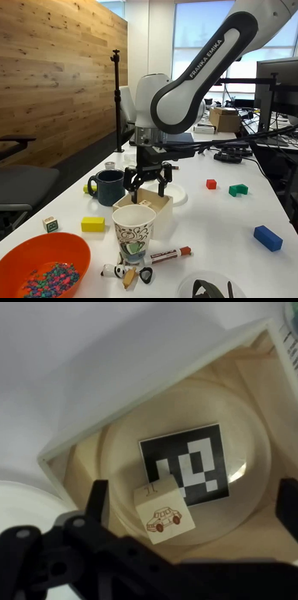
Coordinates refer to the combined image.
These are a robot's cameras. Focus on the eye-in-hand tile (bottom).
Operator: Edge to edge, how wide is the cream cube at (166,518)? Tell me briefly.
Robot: 3.1 centimeters, roughly.
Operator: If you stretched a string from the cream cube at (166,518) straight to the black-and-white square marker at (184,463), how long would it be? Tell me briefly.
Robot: Around 3.9 centimeters, point to point.
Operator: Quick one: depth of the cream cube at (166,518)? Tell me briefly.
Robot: 20.3 centimeters, roughly.
